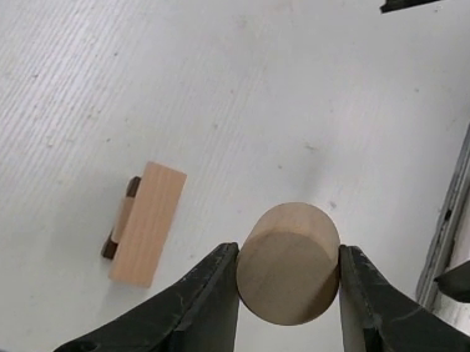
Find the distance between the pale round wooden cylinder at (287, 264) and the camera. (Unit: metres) About 0.134 metres
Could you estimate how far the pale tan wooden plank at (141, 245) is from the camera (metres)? About 0.296 metres
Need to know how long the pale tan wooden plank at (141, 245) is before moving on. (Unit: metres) About 0.073 metres
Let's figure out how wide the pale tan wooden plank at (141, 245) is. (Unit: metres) About 0.024 metres
